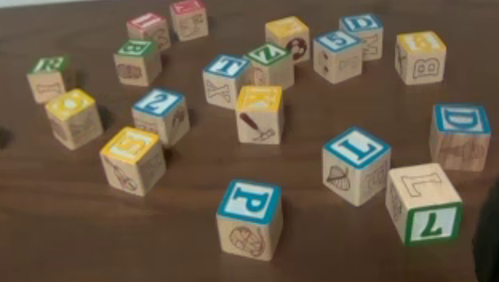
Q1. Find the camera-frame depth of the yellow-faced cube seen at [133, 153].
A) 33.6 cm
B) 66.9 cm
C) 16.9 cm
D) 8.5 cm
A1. A) 33.6 cm

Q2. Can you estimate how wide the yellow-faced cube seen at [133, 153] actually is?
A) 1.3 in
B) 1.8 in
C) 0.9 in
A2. B) 1.8 in

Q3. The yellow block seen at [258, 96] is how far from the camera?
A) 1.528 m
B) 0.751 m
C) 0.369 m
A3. C) 0.369 m

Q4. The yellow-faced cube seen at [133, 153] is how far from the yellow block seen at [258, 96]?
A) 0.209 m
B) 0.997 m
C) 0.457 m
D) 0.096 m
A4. D) 0.096 m

